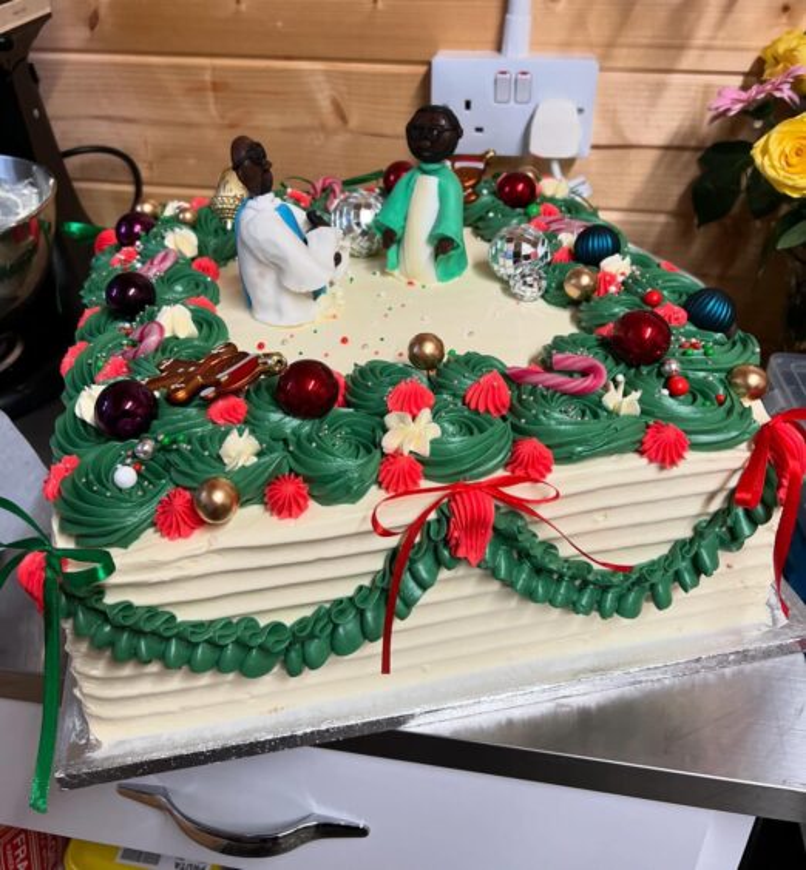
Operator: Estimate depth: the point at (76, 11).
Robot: Around 105.1 centimeters.
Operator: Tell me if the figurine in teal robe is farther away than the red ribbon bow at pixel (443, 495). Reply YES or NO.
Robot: YES.
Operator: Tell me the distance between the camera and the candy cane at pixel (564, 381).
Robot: Around 76.4 centimeters.
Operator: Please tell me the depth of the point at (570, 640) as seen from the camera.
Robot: Around 80.2 centimeters.
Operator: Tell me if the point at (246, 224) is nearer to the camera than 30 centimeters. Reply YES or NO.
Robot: NO.
